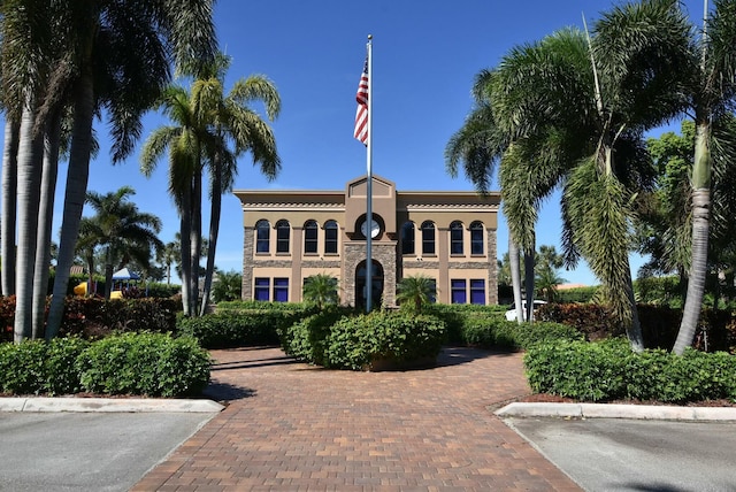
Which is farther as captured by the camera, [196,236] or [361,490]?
[196,236]

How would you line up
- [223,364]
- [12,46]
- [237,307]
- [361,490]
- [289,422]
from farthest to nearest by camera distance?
1. [237,307]
2. [223,364]
3. [12,46]
4. [289,422]
5. [361,490]

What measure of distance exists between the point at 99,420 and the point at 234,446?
88.8 inches

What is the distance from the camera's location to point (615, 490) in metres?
4.32

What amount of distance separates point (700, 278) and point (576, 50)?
5062 millimetres

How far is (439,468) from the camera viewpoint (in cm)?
482

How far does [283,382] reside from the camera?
935cm

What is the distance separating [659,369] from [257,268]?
28492 millimetres

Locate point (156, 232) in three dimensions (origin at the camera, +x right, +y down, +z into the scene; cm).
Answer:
(-1401, -88, 3400)

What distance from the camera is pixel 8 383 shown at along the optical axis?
728 cm

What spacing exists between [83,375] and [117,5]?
737 centimetres

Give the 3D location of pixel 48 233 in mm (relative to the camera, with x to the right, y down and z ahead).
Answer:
(-6004, -227, 9633)

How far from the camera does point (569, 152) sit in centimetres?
1133

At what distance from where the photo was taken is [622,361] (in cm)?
731

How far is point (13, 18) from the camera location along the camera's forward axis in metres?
8.09

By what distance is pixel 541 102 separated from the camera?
10.8 meters

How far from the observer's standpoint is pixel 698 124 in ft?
30.6

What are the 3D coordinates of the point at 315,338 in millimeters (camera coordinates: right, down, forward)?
(-1098, 1942, 10742)

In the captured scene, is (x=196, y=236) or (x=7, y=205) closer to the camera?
(x=7, y=205)

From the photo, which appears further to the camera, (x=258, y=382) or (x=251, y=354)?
(x=251, y=354)

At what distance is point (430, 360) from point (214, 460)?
7.23 metres

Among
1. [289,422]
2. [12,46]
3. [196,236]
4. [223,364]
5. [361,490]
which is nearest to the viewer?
[361,490]

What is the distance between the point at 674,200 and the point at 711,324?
4.22 metres
